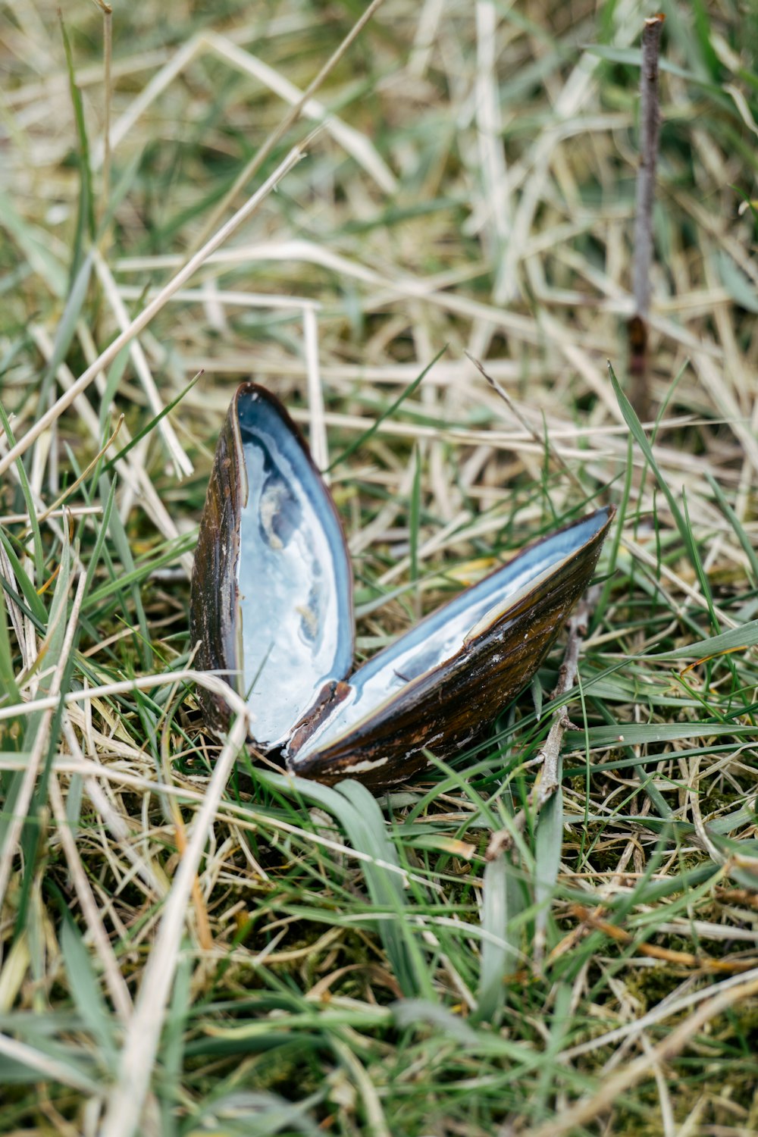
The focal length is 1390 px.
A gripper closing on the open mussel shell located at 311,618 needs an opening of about 8 cm.
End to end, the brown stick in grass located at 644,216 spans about 9 cm.
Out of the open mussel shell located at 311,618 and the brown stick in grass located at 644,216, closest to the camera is the open mussel shell.
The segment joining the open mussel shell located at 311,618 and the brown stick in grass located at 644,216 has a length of 12 cm.
